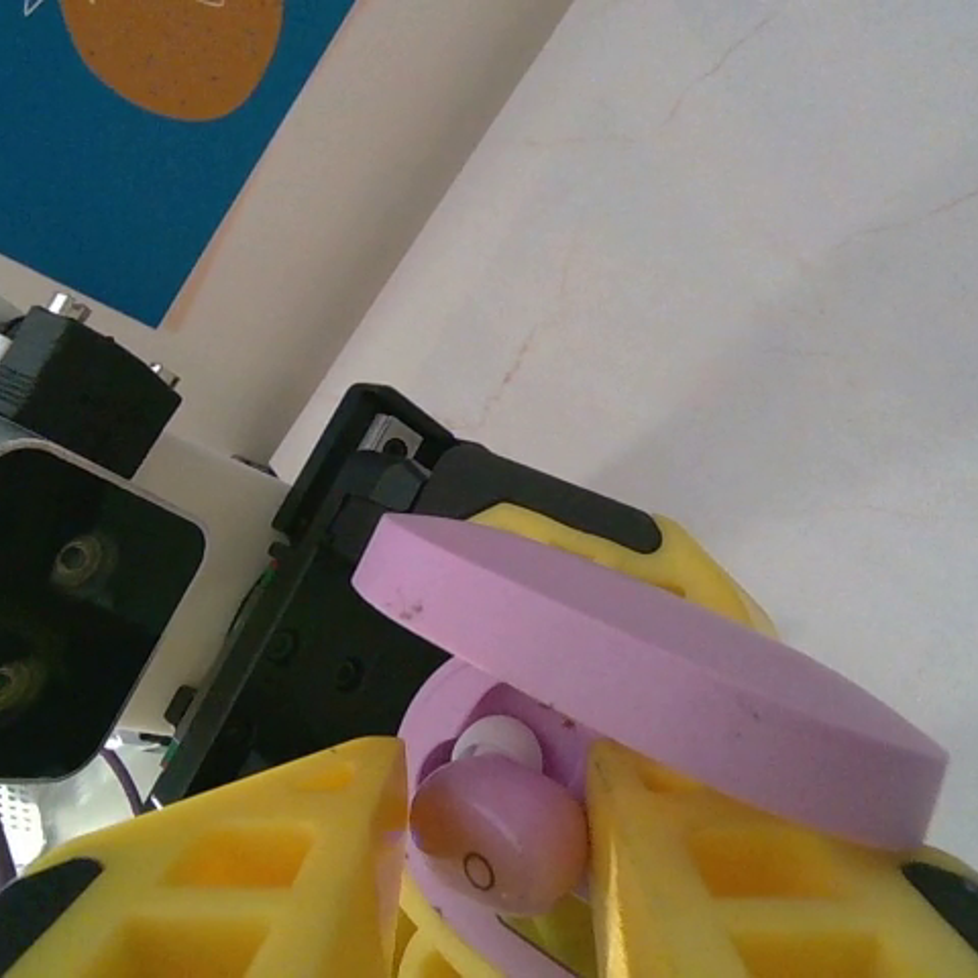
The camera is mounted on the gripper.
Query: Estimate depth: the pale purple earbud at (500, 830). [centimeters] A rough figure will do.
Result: About 8 cm.
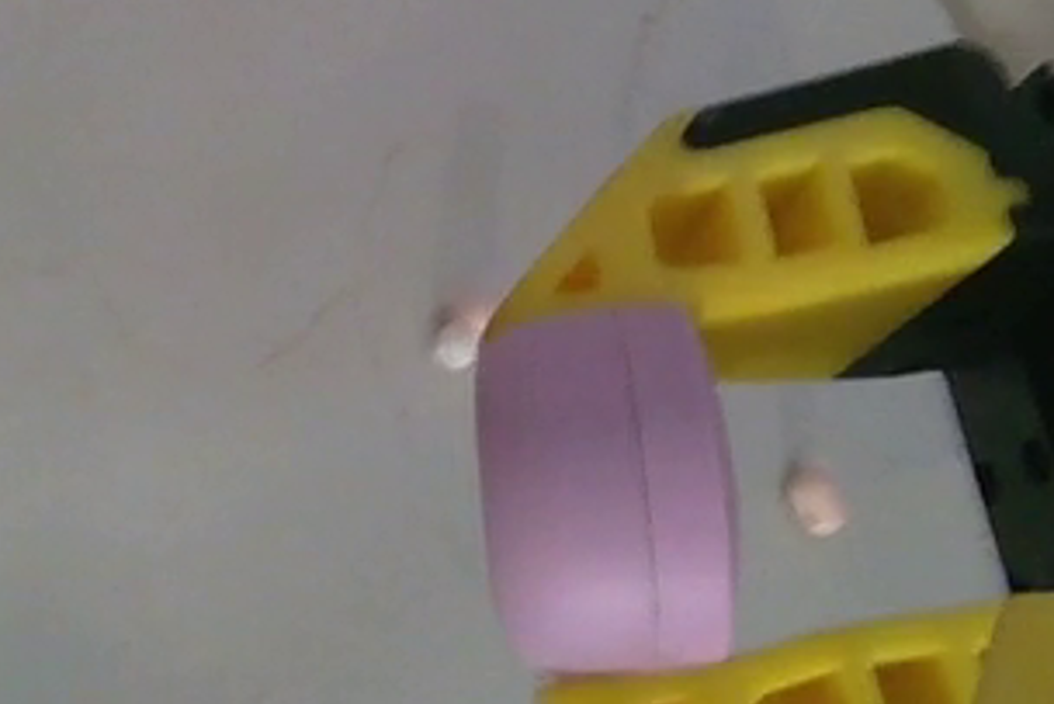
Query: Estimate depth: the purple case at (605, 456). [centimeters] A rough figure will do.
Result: About 14 cm.
